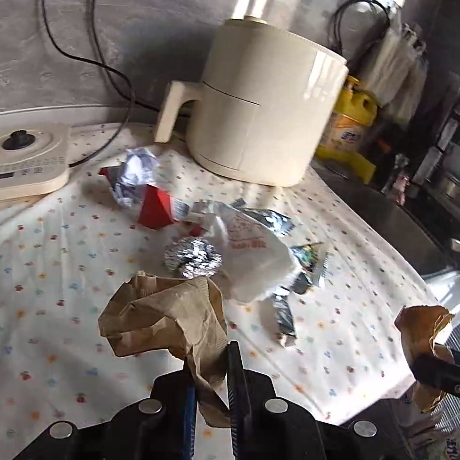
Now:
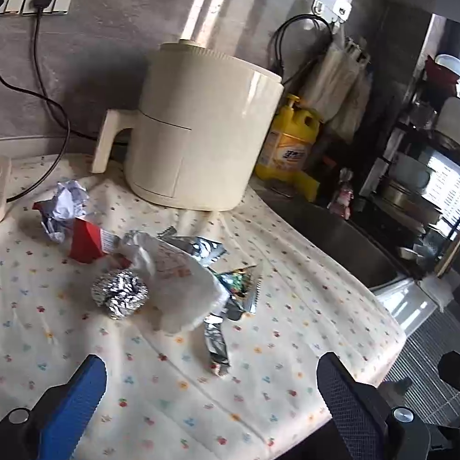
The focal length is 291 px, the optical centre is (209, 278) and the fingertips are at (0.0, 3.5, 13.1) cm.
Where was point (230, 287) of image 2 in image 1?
[300, 261]
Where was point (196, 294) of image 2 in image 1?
[269, 265]
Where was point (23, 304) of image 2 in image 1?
[91, 267]
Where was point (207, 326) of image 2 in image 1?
[275, 298]
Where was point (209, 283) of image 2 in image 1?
[284, 255]
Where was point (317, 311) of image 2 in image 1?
[374, 292]
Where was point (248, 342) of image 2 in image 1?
[312, 317]
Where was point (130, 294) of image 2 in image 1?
[205, 262]
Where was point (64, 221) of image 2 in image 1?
[133, 187]
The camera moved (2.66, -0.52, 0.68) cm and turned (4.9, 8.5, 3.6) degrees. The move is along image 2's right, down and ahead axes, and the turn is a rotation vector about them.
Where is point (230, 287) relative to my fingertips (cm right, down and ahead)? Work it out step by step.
Match in image 1: (300, 261)
Lens distortion: too large to triangulate
Depth by eye ≈ 27.3 cm
Right of the camera = (x − centre x) × depth / focal length = (230 − 209) × 27.3 / 291 = 2.0 cm
Down from the camera = (y − centre y) × depth / focal length = (287 − 278) × 27.3 / 291 = 0.8 cm
Offset = (right, down, depth) − fingertips = (2.0, 0.8, 27.3) − (0.0, 3.5, 13.1) = (2.0, -2.7, 14.2) cm
Would closing now pinch that exact spot? no
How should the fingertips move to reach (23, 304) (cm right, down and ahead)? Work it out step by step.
Match in image 1: (91, 267)
Lens distortion: too large to triangulate
Depth by eye ≈ 23.1 cm
Right of the camera ≈ -17.4 cm
Down from the camera ≈ 2.4 cm
Offset = (right, down, depth) − fingertips = (-17.4, 2.4, 23.1) − (0.0, 3.5, 13.1) = (-17.4, -1.1, 10.0) cm
Would closing now pinch that exact spot? no
